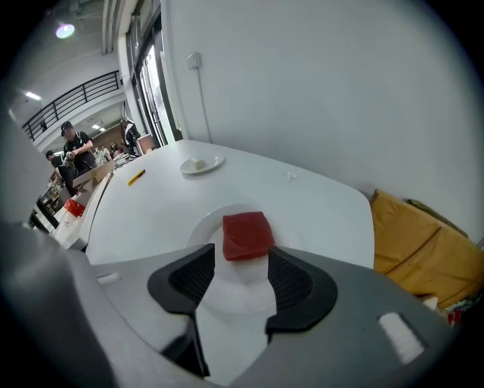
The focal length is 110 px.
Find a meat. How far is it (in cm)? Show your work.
Pixel: (246, 235)
Edge pixels: (223, 238), (271, 234)
Apparent span = √((271 − 223)² + (238 − 234)²) = 48 px
Real span ≈ 6.0 cm
Distance = focal length × real span / apparent span = 110 × 6.0 / 48 = 13.8 cm
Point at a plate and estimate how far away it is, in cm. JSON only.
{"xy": [202, 228], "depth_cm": 17.1}
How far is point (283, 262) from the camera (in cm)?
7.0
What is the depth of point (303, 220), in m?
0.167
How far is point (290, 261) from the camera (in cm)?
6.3
